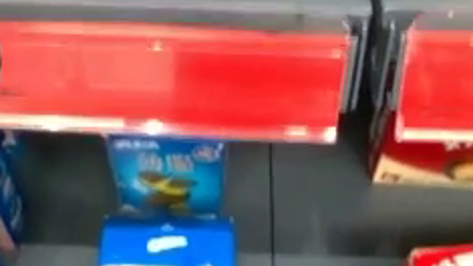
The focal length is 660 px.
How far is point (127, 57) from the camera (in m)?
0.24
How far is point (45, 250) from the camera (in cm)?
60.7
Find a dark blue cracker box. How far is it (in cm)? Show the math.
Location: (168, 170)
Edges: (113, 173), (224, 179)
Apparent span = sqrt((224 - 113)**2 + (179 - 173)**2) = 111 px
Actual span ~ 9.7 cm
Depth = focal length * actual span / apparent span = 660 * 9.7 / 111 = 57.7 cm
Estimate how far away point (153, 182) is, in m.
0.58
